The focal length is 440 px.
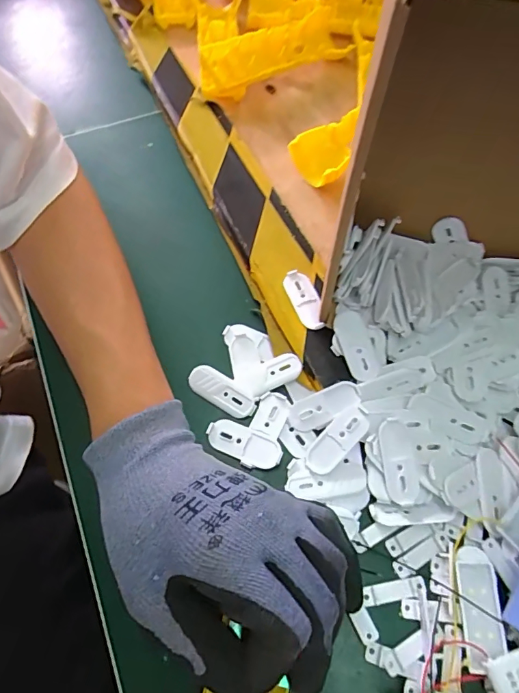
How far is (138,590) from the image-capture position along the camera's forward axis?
0.676 feet

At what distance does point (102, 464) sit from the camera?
0.239 meters

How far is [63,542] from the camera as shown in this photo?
34.9 centimetres

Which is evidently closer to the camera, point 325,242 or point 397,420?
point 397,420

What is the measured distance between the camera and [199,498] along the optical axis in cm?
21.2

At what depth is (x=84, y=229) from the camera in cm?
29.2

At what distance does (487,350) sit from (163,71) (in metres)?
0.422

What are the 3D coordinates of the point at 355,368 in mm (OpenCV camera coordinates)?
(63, 14, 290)

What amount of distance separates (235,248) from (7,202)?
0.513 feet

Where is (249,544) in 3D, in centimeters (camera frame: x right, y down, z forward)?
(-0.4, 8.5, 19.5)

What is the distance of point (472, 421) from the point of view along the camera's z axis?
0.270 meters

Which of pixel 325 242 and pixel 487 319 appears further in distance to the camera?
pixel 325 242

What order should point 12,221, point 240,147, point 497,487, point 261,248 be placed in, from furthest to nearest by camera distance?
point 240,147 → point 261,248 → point 12,221 → point 497,487

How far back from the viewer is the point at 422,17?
15.4 centimetres

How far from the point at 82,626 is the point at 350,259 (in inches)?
11.99

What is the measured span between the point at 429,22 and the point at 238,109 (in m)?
0.301

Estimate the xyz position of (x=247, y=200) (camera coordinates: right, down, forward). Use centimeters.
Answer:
(-1.0, -12.2, 36.9)

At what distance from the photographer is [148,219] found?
453mm

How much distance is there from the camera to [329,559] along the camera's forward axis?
21.4 centimetres

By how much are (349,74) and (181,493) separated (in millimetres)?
428

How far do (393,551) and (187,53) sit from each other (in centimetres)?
48.4

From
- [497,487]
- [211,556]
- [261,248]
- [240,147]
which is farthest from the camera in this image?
[240,147]

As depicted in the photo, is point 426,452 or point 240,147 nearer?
point 426,452
